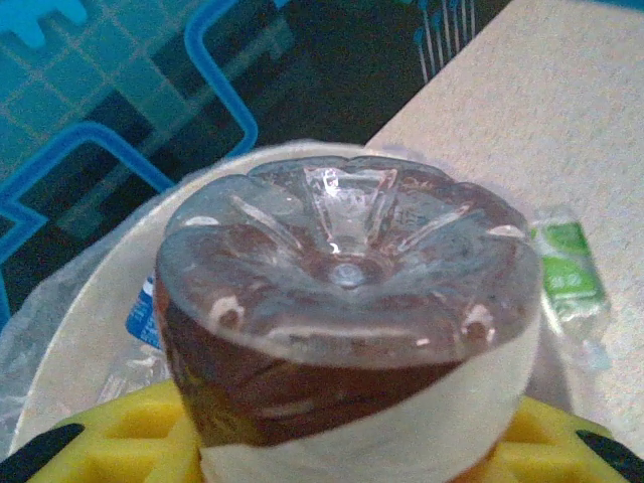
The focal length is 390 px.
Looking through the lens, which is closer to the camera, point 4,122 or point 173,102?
point 4,122

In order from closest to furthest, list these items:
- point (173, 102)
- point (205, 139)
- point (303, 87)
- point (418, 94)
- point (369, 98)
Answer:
1. point (173, 102)
2. point (205, 139)
3. point (303, 87)
4. point (369, 98)
5. point (418, 94)

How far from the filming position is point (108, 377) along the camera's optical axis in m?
0.207

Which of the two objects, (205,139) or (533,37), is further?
(533,37)

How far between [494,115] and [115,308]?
1.707ft

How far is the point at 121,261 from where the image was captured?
235 mm

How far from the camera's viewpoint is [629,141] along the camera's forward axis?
0.458m

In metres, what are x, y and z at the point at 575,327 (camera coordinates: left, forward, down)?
(-0.238, 0.365, 0.082)

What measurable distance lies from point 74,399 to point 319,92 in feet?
1.337

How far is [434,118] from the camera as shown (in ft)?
1.878

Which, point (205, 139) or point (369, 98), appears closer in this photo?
point (205, 139)

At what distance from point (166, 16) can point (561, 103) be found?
1.589 ft

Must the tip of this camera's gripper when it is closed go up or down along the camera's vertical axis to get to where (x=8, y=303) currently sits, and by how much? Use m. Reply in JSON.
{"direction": "down", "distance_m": 0.028}

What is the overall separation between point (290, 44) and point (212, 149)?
5.60 inches

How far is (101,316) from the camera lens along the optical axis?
0.232 m

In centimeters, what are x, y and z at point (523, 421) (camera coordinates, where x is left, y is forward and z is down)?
(-3.4, 6.5, 3.0)

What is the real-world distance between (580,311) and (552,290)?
2.9 cm

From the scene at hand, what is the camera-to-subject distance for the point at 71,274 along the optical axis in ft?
0.727

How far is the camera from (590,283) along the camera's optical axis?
0.358 meters

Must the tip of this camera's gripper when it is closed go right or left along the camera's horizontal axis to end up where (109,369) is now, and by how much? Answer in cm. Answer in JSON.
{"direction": "left", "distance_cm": 11.6}

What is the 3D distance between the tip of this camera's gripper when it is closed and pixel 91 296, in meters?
0.193

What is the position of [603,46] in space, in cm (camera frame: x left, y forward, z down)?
(-38.3, 52.8, -26.4)

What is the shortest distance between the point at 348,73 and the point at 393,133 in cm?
12.5

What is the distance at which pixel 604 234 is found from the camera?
42.2 centimetres

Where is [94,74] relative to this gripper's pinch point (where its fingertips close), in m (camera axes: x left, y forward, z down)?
(0.193, 0.232, -0.174)

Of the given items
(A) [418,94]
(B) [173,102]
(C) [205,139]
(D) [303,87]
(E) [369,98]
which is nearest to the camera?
(B) [173,102]

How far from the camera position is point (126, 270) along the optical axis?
238mm
